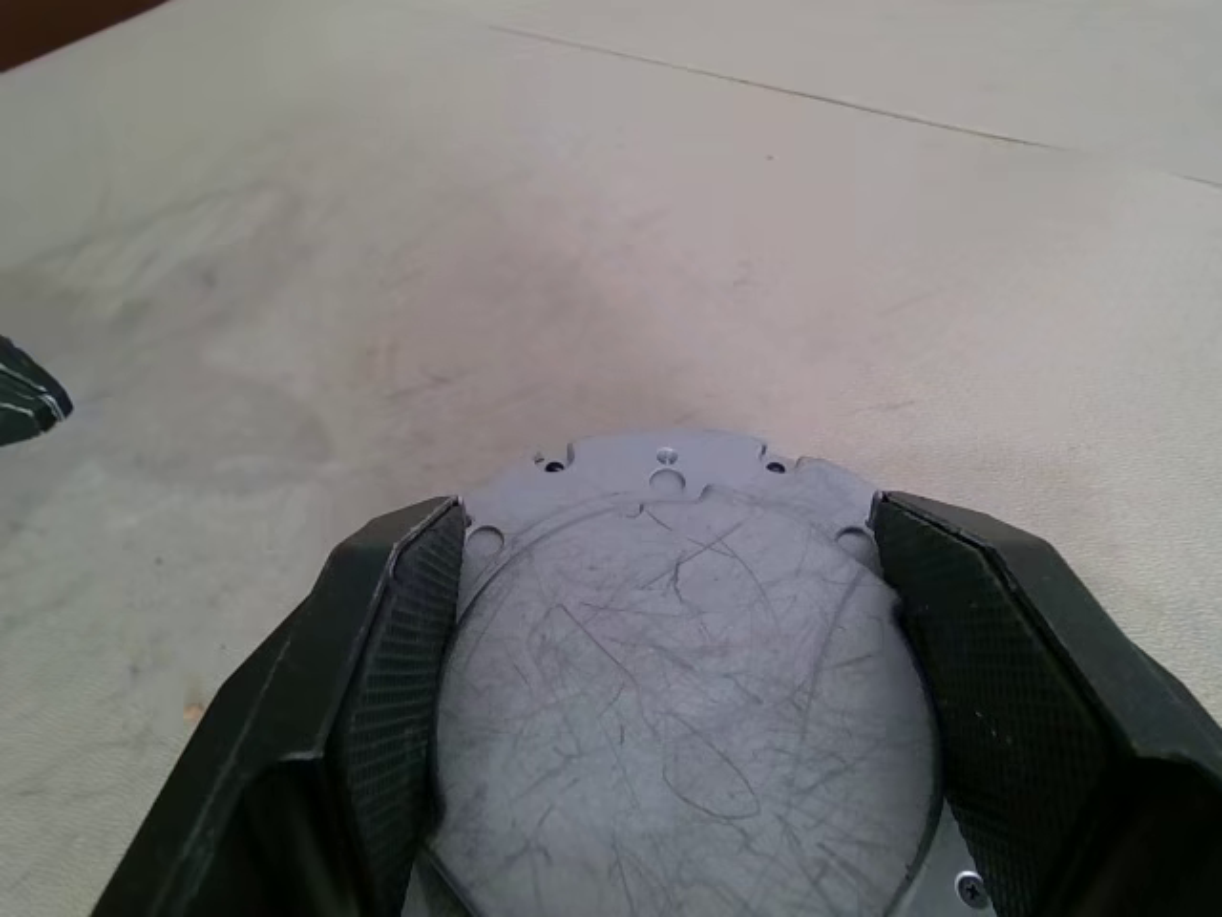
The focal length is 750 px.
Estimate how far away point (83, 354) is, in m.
0.21
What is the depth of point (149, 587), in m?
0.15
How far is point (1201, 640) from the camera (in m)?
0.11
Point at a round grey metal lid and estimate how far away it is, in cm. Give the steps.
Location: (684, 725)
Endpoints: (445, 674), (917, 674)
Apparent size = 917 − 445 = 472 px
Actual size ≈ 5.3 cm
Depth = focal length × actual size / apparent size = 750 × 5.3 / 472 = 8.4 cm
